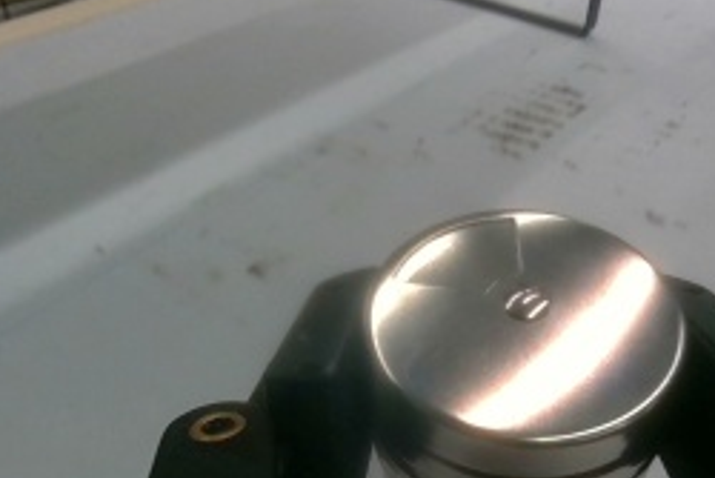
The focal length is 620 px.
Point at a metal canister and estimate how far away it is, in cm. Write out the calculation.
Location: (524, 327)
Opposite edges: (380, 437), (662, 411)
Size in pixels = √((662 - 380)² + (437 - 411)²) = 283 px
Real size ≈ 3.0 cm
Distance = focal length · real size / size in pixels = 620 · 3.0 / 283 = 6.6 cm
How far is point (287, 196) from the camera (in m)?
0.240
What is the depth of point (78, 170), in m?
0.250
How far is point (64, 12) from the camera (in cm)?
36.5
